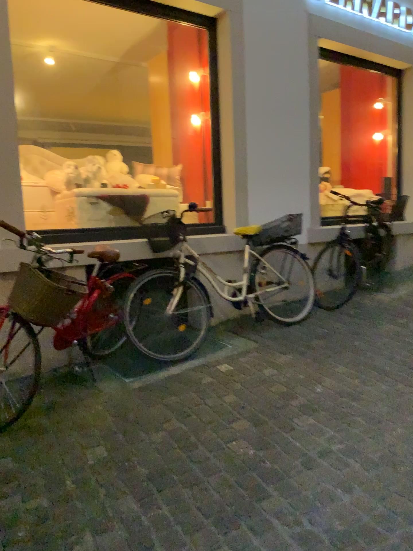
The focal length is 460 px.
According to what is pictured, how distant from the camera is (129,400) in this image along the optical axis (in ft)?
9.05

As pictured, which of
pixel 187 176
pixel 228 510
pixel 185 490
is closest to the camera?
pixel 228 510

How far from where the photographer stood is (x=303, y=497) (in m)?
1.84

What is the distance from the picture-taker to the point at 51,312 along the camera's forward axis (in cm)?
242

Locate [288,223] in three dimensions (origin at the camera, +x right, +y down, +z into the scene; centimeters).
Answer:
(70, -38, 383)

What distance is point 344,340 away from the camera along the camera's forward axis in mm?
3506

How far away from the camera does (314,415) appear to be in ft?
8.05

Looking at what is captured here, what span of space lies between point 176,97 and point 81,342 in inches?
110

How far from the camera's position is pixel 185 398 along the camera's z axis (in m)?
2.75

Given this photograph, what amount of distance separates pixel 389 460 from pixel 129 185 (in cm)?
284

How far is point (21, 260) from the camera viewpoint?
7.98 feet

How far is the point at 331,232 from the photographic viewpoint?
15.4 ft

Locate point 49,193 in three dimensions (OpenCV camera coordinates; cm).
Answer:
(-114, -55, 334)

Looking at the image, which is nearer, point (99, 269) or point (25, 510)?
point (25, 510)

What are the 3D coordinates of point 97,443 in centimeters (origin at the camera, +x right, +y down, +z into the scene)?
(-55, 88, 231)

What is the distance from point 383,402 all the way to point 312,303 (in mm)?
1772

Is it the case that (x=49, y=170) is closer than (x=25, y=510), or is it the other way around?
(x=25, y=510)

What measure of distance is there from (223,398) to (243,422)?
292 mm

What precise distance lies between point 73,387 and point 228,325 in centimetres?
155

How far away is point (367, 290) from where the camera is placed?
15.9 ft

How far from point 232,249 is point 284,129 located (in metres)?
1.38

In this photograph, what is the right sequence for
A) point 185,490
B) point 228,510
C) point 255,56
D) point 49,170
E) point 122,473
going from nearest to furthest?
point 228,510
point 185,490
point 122,473
point 49,170
point 255,56

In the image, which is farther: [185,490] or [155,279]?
[155,279]
